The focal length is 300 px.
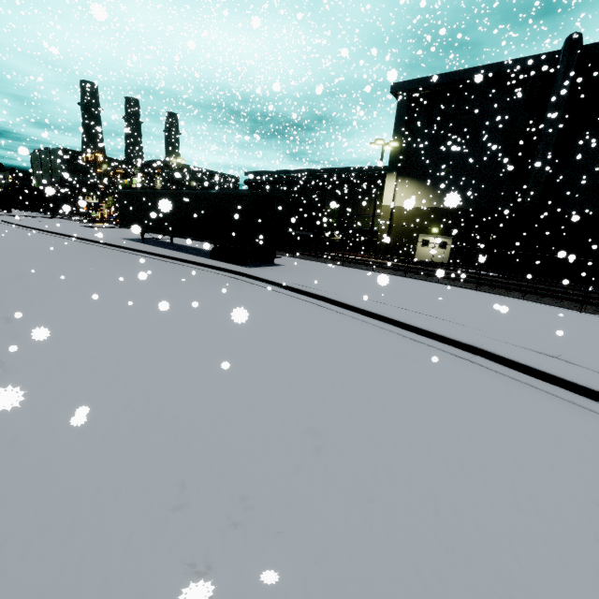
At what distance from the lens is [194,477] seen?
3018 millimetres

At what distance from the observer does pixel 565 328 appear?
8.90 meters

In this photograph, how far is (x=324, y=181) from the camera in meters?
43.8

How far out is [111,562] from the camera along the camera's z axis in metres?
2.23

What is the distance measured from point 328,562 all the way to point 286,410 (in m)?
1.98

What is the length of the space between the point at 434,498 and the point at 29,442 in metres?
4.35

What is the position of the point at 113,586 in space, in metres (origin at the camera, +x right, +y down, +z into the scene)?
(-1.30, 2.00, 2.09)

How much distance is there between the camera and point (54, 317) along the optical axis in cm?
695

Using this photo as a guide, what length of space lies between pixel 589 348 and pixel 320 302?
7.01m

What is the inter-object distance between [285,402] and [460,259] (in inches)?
1094

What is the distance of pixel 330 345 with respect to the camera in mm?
6684

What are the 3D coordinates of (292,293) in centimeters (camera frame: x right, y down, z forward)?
(-26, -23, 1115)

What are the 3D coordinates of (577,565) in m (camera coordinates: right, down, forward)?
(2.31, 2.22, 2.50)

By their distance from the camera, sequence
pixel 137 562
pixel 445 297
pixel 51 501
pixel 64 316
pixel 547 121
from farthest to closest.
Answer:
pixel 547 121, pixel 445 297, pixel 64 316, pixel 51 501, pixel 137 562

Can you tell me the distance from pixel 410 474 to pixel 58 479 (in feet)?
11.7

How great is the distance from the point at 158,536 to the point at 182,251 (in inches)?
735

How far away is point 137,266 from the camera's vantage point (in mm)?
14250

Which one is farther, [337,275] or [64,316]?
[337,275]

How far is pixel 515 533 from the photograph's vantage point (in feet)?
8.96

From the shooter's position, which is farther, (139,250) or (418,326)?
(139,250)

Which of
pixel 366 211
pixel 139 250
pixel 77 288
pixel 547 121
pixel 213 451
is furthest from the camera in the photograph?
pixel 366 211

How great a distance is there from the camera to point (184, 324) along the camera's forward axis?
723cm

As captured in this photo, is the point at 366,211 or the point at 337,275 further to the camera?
the point at 366,211
